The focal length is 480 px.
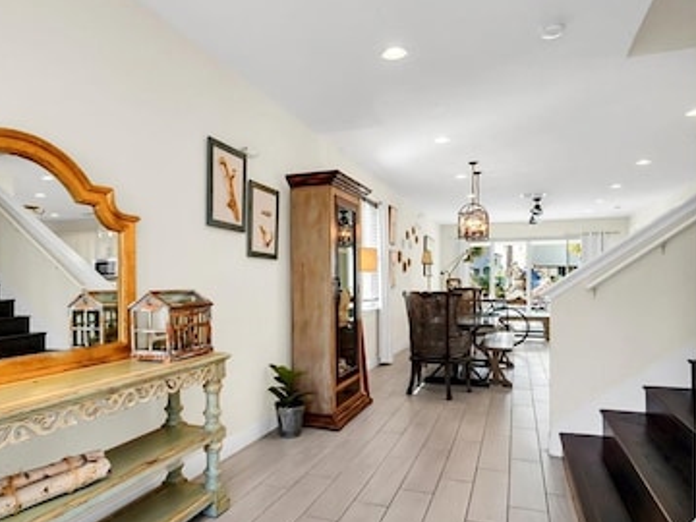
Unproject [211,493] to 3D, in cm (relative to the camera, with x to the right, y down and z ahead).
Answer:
(-69, 117, 227)

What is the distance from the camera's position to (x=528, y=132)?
15.9 ft

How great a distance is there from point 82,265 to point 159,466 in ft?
3.14

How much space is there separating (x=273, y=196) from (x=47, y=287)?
2.13 m

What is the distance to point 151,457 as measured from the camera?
201 centimetres

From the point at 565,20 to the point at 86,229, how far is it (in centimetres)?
269

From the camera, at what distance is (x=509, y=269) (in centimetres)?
1209

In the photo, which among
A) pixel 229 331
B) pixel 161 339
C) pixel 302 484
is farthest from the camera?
pixel 229 331

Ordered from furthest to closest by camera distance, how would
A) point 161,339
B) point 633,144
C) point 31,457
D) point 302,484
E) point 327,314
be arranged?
point 633,144 → point 327,314 → point 302,484 → point 161,339 → point 31,457

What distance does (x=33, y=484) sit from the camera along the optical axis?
5.09 feet

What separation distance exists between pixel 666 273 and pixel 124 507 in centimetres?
329

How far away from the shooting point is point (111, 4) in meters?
2.32

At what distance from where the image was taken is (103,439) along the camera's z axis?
214 cm

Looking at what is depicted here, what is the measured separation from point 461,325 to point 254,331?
2.51 metres

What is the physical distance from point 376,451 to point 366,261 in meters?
2.15

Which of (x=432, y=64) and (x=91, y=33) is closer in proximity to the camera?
(x=91, y=33)

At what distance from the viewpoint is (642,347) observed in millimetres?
3078

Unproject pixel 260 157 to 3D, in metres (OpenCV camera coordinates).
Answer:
(-0.68, -0.76, 3.63)

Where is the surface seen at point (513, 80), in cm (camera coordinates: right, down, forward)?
(113, -125, 357)

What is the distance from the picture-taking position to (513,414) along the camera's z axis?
170 inches

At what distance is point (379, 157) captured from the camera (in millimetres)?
5621

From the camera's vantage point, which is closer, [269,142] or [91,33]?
[91,33]

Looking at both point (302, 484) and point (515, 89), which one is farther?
point (515, 89)
